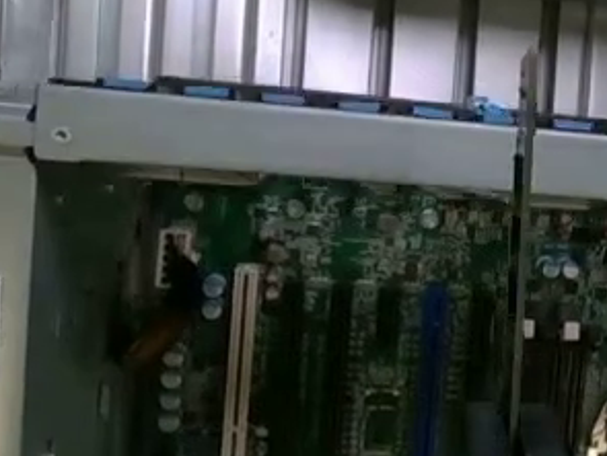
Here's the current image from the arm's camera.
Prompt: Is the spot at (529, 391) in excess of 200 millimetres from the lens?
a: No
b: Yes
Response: b

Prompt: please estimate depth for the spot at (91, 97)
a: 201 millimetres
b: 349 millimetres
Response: a

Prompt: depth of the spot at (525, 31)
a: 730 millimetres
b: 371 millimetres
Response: b

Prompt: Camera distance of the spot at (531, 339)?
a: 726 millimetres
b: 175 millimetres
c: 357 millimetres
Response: c

